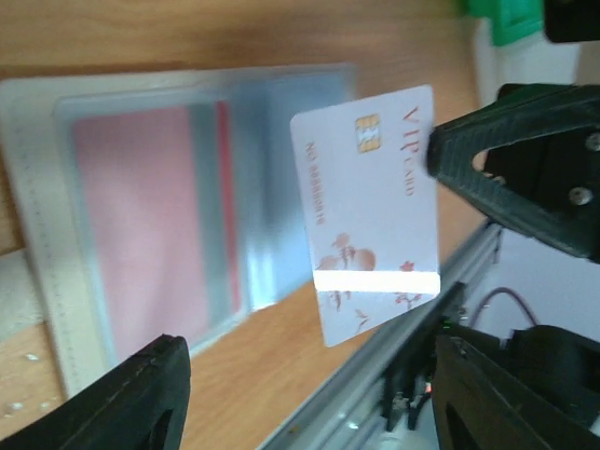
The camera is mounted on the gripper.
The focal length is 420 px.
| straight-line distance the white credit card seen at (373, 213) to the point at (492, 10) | 246 mm. |
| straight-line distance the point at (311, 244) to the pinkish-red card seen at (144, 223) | 53 mm. |
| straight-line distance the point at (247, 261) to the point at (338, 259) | 44 mm. |
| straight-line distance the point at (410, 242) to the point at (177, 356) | 93 mm. |
